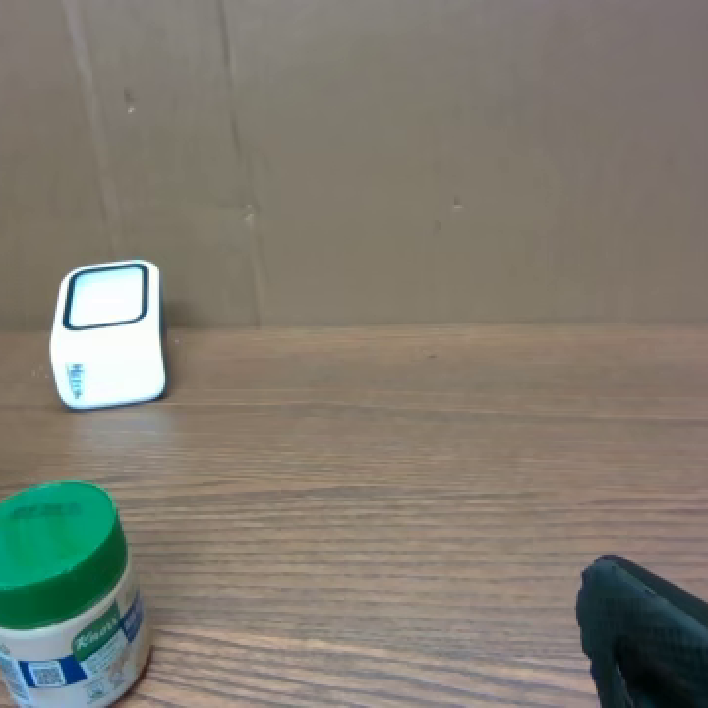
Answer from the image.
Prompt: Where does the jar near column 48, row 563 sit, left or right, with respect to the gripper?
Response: left

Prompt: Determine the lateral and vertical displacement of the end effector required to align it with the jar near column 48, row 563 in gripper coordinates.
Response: 90 millimeters to the left, 107 millimeters down

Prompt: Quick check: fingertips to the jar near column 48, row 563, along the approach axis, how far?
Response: about 119 millimeters

